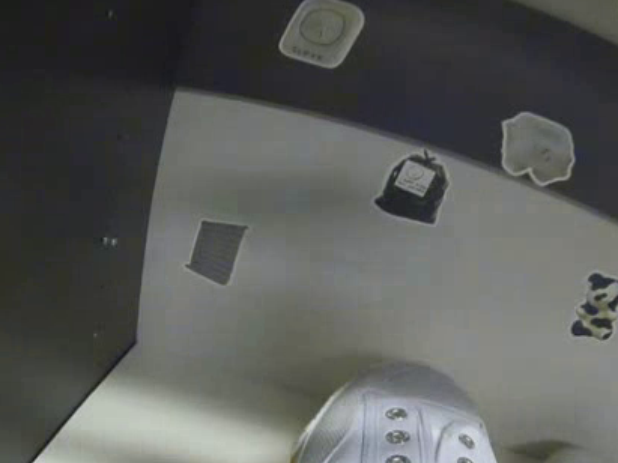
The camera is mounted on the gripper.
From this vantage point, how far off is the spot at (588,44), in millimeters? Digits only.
228

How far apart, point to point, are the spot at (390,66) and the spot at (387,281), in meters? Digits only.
0.15

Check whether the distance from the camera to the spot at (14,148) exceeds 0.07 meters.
Yes.

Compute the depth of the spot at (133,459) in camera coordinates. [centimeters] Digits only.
23

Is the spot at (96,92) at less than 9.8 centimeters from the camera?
No.

